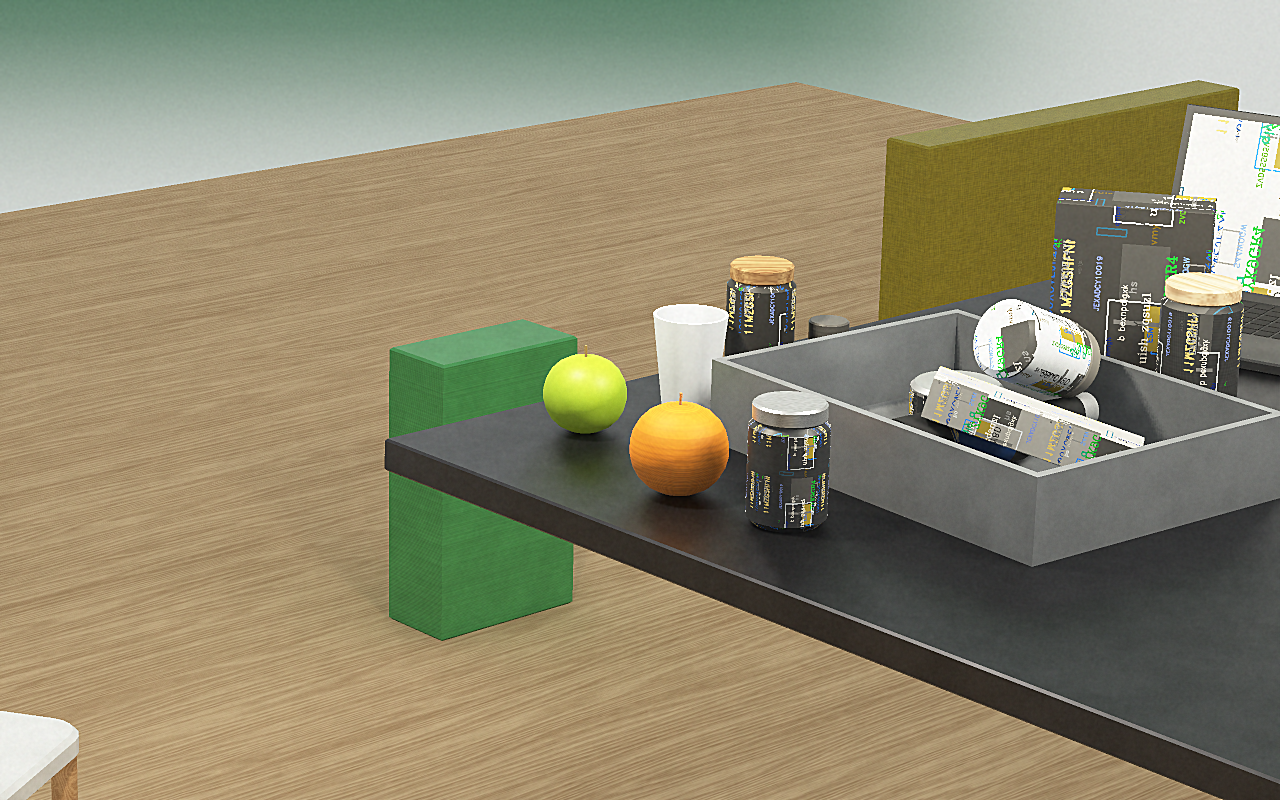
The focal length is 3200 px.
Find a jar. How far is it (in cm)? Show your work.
Position in the image: (1036, 349)
Opposite edges: (977, 327), (1096, 373)
Size in the image = sqrt((1096 - 977)^2 + (373 - 327)^2) = 128 px
Physical size ≈ 11.8 cm
Distance from the camera = focal length * physical size / size in the image = 3200 * 11.8 / 128 = 295.0 cm
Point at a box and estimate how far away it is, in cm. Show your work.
Position in the image: (1020, 421)
Opposite edges: (929, 391), (1108, 454)
Size in the image = sqrt((1108 - 929)^2 + (454 - 391)^2) = 190 px
Physical size ≈ 15.8 cm
Distance from the camera = focal length * physical size / size in the image = 3200 * 15.8 / 190 = 266.1 cm
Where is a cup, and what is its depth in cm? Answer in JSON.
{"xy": [688, 350], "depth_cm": 287.5}
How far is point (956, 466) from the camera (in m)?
2.593
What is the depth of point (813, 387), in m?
2.893
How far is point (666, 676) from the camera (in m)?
4.812
